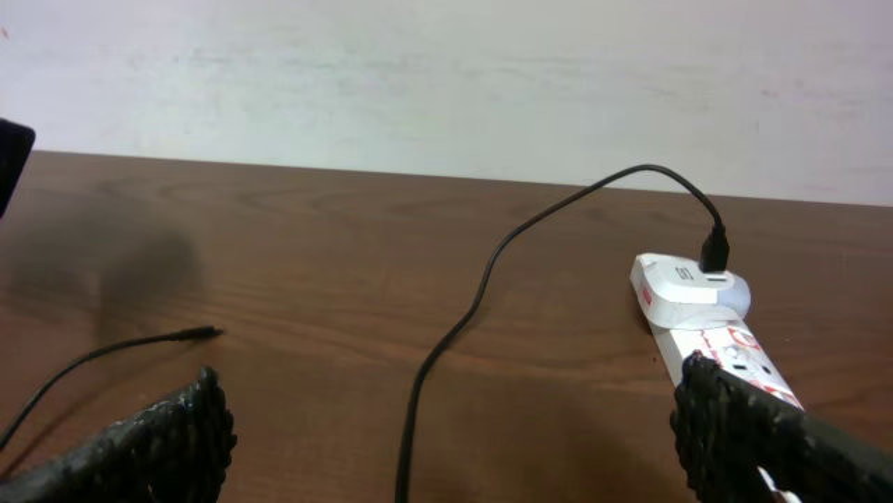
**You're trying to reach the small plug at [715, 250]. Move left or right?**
right

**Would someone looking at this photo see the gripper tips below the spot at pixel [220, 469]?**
no

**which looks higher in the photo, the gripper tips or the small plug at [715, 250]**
the small plug at [715, 250]

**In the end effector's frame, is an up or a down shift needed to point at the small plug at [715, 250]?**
down

